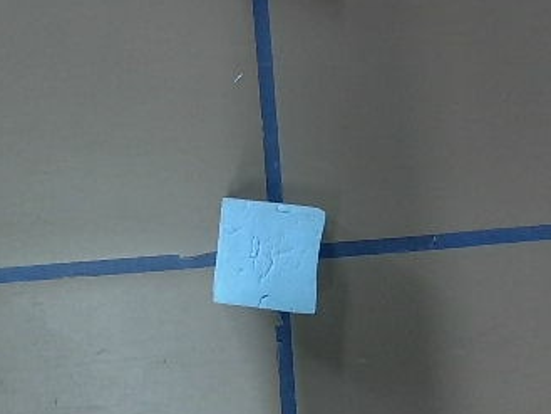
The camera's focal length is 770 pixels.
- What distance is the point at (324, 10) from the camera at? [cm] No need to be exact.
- Approx. 51 cm.
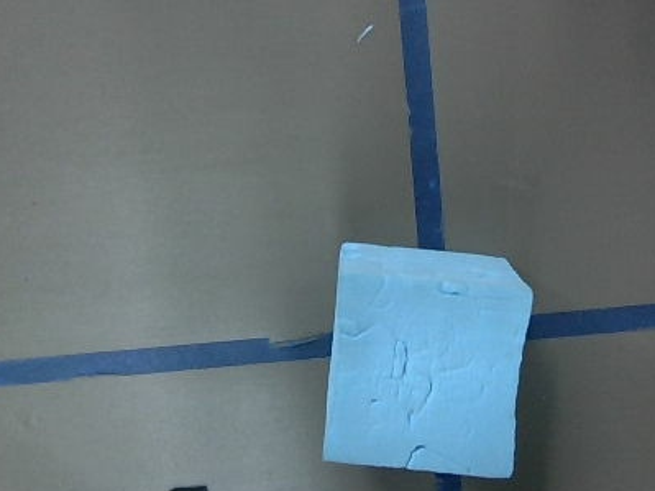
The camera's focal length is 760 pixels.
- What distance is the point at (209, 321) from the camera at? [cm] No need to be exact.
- Approx. 30 cm.
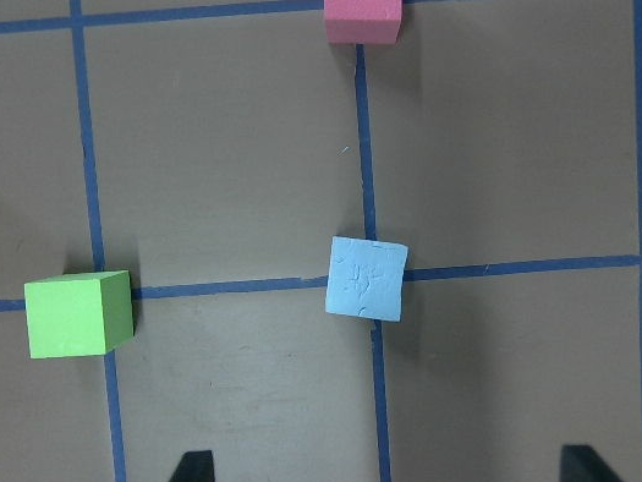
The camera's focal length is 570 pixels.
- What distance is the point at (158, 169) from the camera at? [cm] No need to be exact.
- Approx. 52 cm.
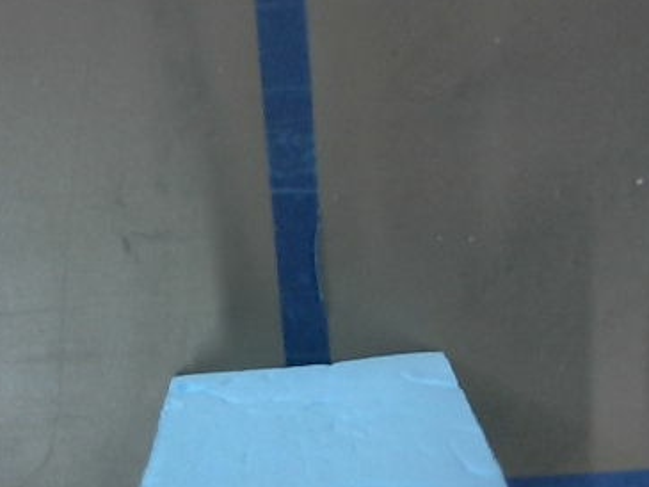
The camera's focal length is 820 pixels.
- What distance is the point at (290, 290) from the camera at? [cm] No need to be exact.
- Approx. 18 cm.
